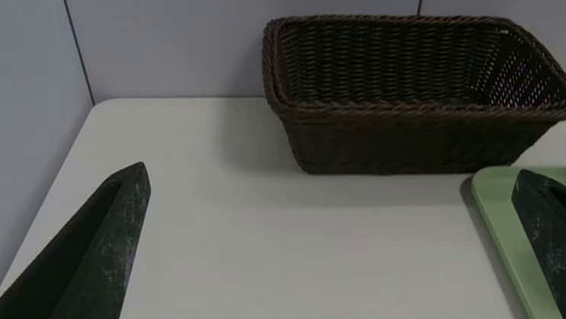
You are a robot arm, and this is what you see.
Of the spot at (153,253) and the spot at (174,107), which lies nearer to the camera?
Options: the spot at (153,253) | the spot at (174,107)
Answer: the spot at (153,253)
Looking at this photo, what's the depth of the spot at (109,144)?
Options: 0.137 meters | 0.566 meters | 0.067 meters | 0.278 meters
Answer: 0.566 meters
I need to know if the spot at (73,304) is closer than 0.03 meters to the camera.
Options: No | Yes
Answer: No
Next: the spot at (37,96) or the spot at (326,36), which is closer to the camera?
Options: the spot at (37,96) | the spot at (326,36)
Answer: the spot at (37,96)
